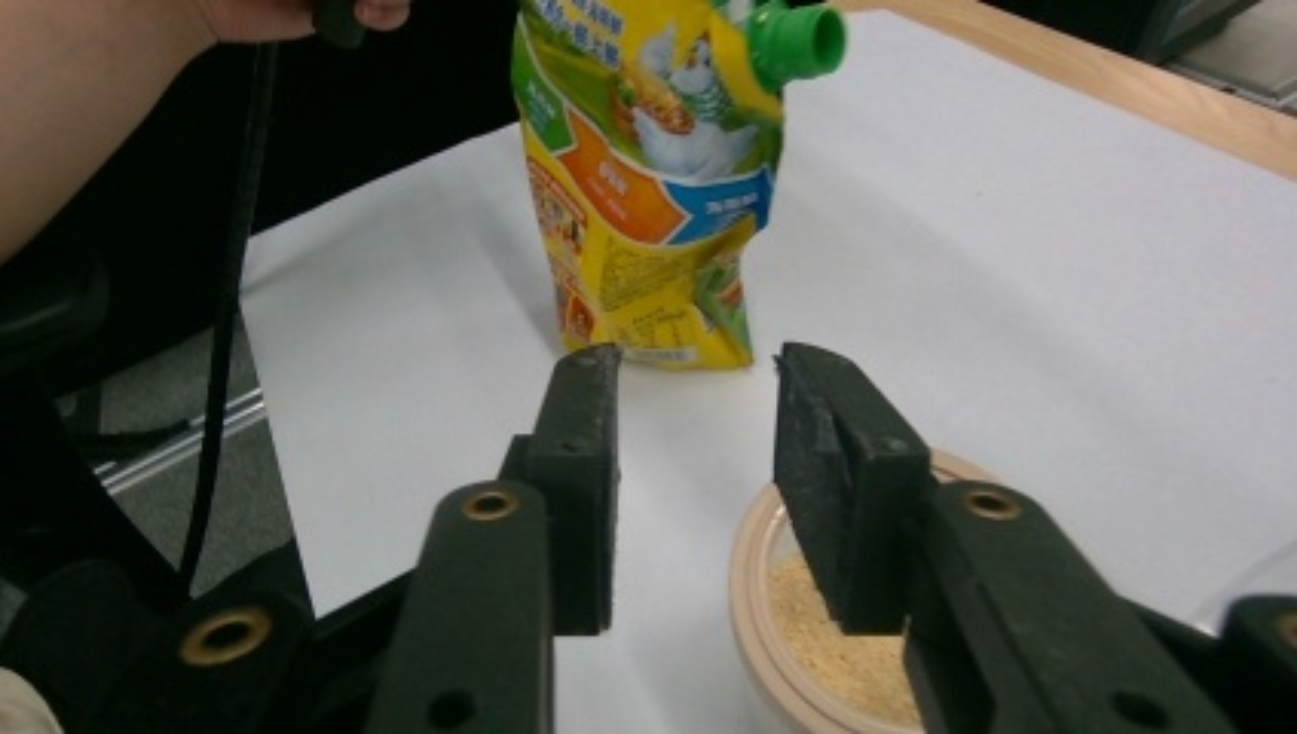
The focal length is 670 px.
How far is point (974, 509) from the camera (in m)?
0.069
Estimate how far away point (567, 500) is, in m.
0.076
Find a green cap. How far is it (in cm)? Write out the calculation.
Pixel: (796, 41)
Endpoints: (747, 45), (845, 45)
Size in pixels = 845 − 747 = 98 px
Real size ≈ 2.5 cm
Depth = focal length × real size ÷ size in pixels = 670 × 2.5 ÷ 98 = 17.1 cm
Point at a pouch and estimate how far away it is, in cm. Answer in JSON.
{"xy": [650, 169], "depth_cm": 22.2}
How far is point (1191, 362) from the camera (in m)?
0.280
